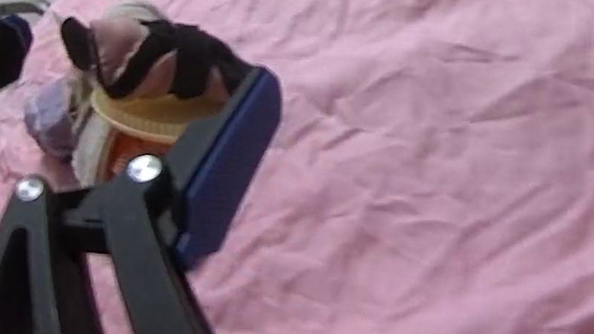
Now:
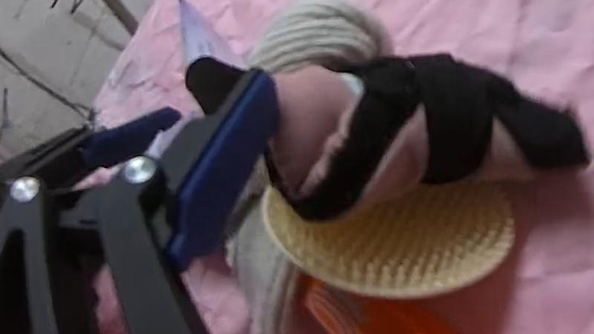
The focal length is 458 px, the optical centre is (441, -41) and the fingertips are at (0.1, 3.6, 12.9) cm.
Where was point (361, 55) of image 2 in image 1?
[151, 19]
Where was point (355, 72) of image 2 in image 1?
[146, 25]
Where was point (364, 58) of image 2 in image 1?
[151, 20]
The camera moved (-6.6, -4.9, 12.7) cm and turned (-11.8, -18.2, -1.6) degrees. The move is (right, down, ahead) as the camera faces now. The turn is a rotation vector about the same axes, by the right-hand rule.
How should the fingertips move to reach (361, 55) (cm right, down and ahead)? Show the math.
Match in image 1: (151, 19)
Lens distortion: too large to triangulate
Estimated depth ≈ 15.4 cm
Right of the camera = (x − centre x) × depth ÷ focal length = (361 − 441) × 15.4 ÷ 458 = -2.7 cm
Down from the camera = (y − centre y) × depth ÷ focal length = (55 − (-41)) × 15.4 ÷ 458 = 3.2 cm
Offset = (right, down, depth) − fingertips = (-2.7, 3.2, 15.4) − (0.1, 3.6, 12.9) = (-2.8, -0.4, 2.5) cm
If I closed now, would that point be between the fingertips? no
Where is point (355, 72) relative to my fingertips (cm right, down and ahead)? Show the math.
Match in image 1: (146, 25)
Lens distortion: too large to triangulate
Estimated depth ≈ 12.5 cm
Right of the camera = (x − centre x) × depth ÷ focal length = (355 − 441) × 12.5 ÷ 458 = -2.3 cm
Down from the camera = (y − centre y) × depth ÷ focal length = (72 − (-41)) × 12.5 ÷ 458 = 3.1 cm
Offset = (right, down, depth) − fingertips = (-2.3, 3.1, 12.5) − (0.1, 3.6, 12.9) = (-2.4, -0.5, -0.4) cm
If I closed now, would that point be between the fingertips? maybe
